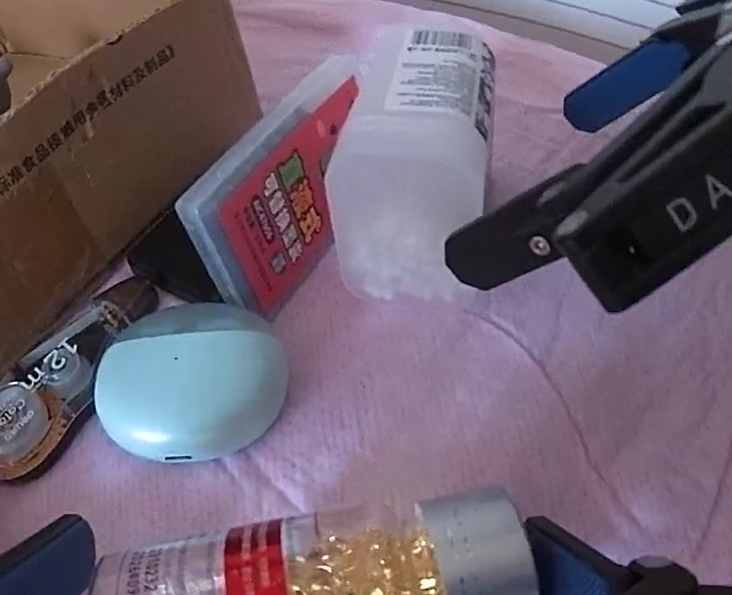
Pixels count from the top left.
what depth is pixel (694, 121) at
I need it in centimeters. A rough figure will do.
Roughly 11 cm
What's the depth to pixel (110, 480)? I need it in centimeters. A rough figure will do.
Roughly 18 cm
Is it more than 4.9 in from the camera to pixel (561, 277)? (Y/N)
Y
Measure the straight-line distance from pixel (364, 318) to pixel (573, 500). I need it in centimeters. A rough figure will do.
Roughly 9 cm
